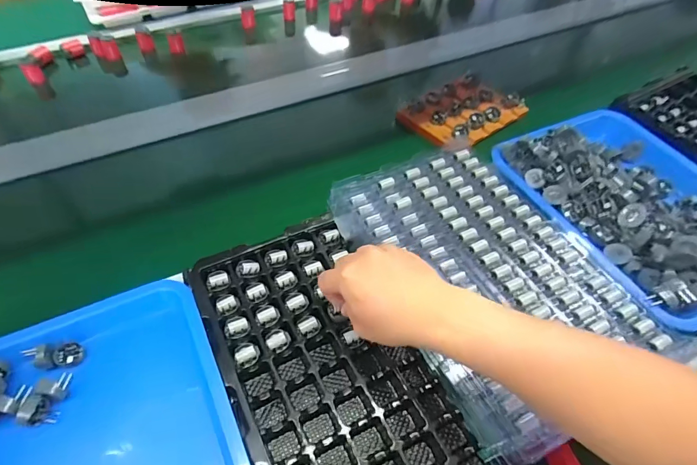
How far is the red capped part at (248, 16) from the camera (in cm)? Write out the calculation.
Edges: (247, 6), (249, 30)
Physical size ≈ 5.8 cm
Size in pixels = √((249 - 247)² + (30 - 6)²) = 24 px
Focal length ≈ 370 px
Depth = focal length × physical size / size in pixels = 370 × 5.8 / 24 = 89.4 cm
